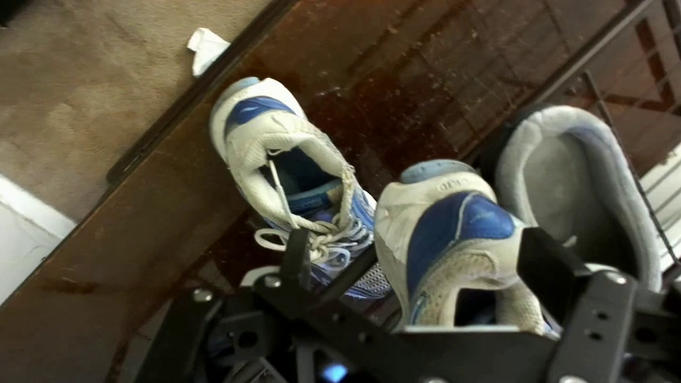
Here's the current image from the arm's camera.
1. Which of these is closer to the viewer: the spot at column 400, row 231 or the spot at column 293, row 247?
spot at column 293, row 247
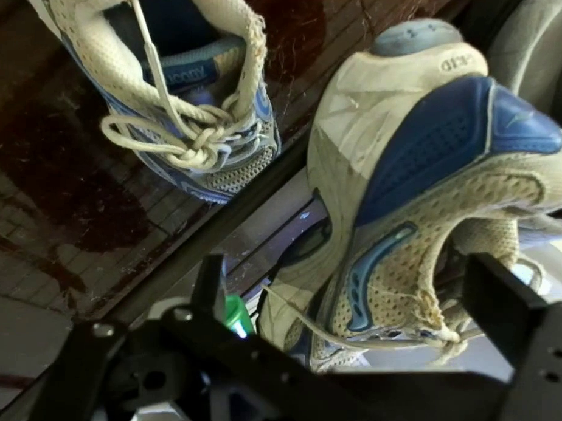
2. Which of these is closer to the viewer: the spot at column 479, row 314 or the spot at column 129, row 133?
spot at column 479, row 314
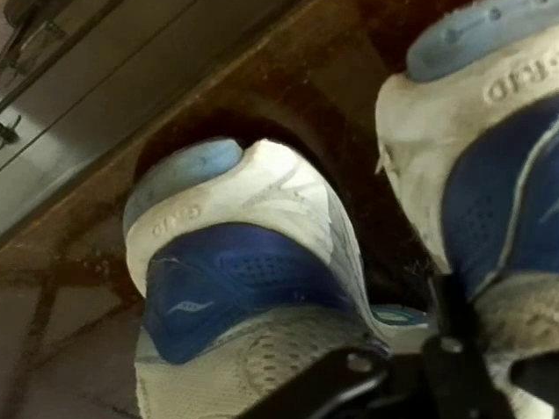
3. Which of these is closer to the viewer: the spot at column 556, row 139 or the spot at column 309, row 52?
spot at column 556, row 139
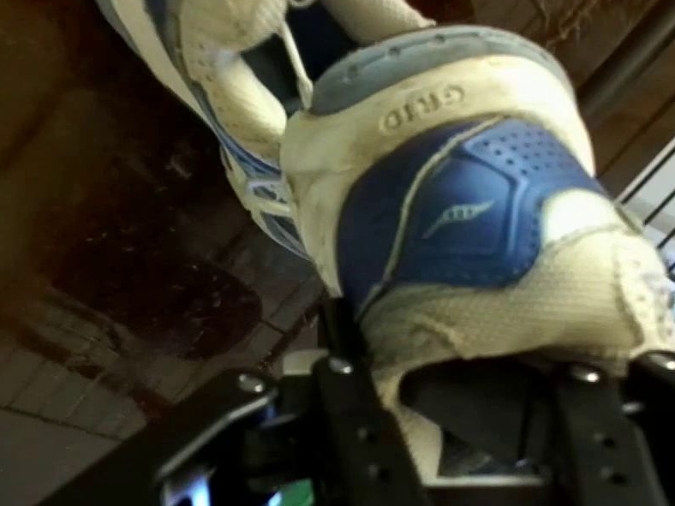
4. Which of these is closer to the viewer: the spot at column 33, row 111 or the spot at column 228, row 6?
spot at column 228, row 6
